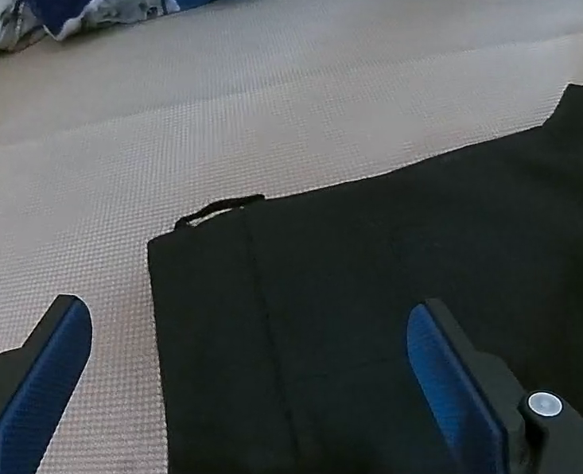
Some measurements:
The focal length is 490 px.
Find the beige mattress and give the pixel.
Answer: (x=166, y=141)
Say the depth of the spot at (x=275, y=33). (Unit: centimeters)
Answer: 40.5
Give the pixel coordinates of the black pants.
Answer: (x=524, y=293)
